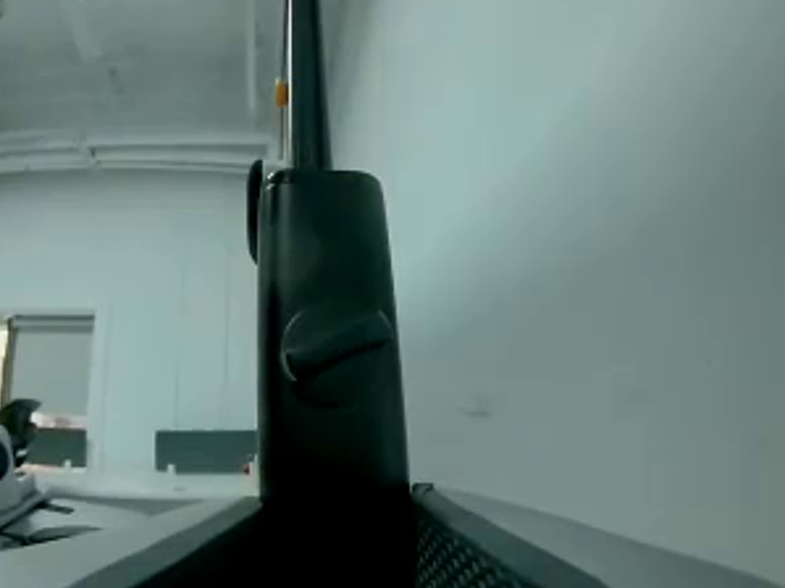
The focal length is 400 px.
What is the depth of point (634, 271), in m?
0.382
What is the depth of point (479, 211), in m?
0.735
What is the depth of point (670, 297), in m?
0.333
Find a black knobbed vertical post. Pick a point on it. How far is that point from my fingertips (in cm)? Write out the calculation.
Where the fingertips would meet: at (315, 480), depth ≈ 10.7 cm
Black knobbed vertical post: at (329, 379), depth ≈ 9.6 cm
Forward = object depth − fingertip depth = 9.6 − 10.7 = -1.1 cm
Right of the fingertips ≈ 0.4 cm
Down from the fingertips ≈ -3.2 cm
Distance = √(forward² + right² + down²) = √((-1.1)² + 0.4² + (-3.2)²) = 3.4 cm
